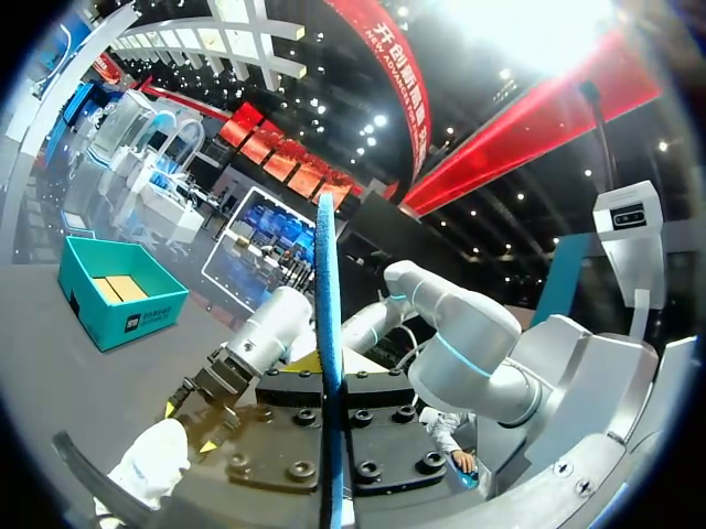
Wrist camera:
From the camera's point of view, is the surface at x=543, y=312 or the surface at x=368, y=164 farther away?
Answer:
the surface at x=368, y=164
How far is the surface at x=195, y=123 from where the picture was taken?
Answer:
around 3.9 meters
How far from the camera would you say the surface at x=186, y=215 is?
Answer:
around 4.1 meters
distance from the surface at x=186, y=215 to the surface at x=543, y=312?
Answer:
around 6.1 meters
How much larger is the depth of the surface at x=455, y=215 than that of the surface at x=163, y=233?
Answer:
around 2.4 meters
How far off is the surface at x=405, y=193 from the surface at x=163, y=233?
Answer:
around 5.5 meters
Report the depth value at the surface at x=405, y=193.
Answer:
around 5.5 meters
